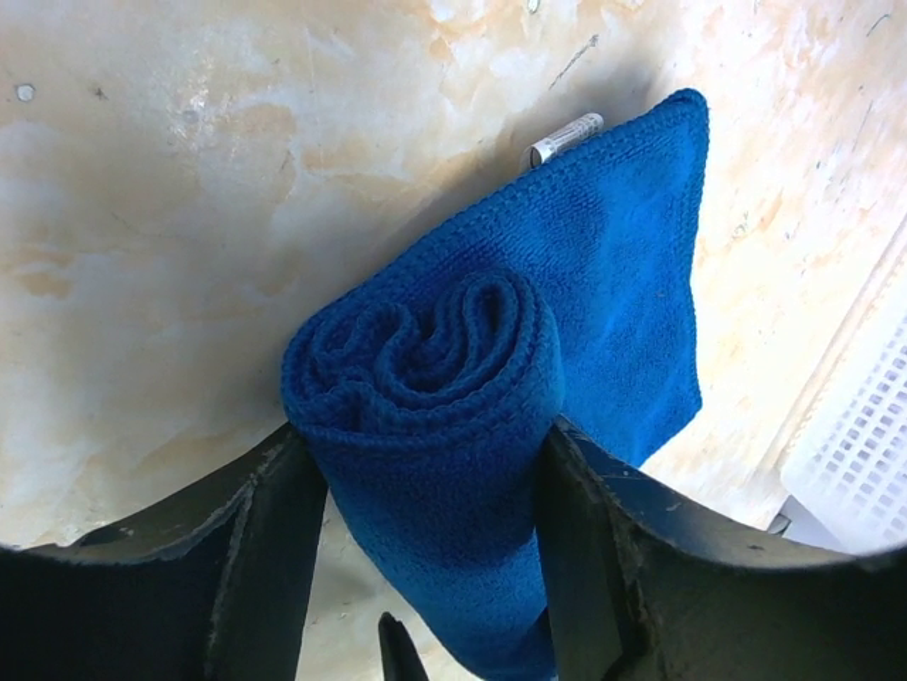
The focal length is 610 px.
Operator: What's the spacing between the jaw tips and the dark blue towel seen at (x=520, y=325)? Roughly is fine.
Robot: Around 4 cm
